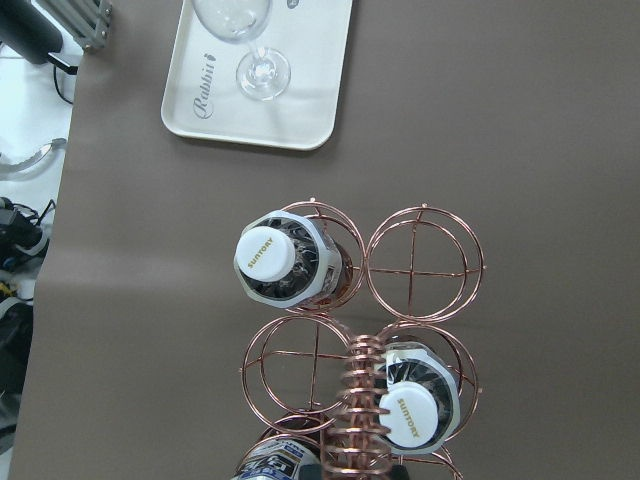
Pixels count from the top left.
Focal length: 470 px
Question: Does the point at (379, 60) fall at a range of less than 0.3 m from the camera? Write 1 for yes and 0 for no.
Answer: 0

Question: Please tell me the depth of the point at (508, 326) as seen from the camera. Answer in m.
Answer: 0.520 m

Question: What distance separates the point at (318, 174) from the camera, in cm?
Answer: 56.7 cm

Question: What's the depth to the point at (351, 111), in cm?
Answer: 57.6 cm

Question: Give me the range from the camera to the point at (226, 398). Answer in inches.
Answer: 21.1 in

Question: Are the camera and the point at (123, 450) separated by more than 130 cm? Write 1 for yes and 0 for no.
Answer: 0

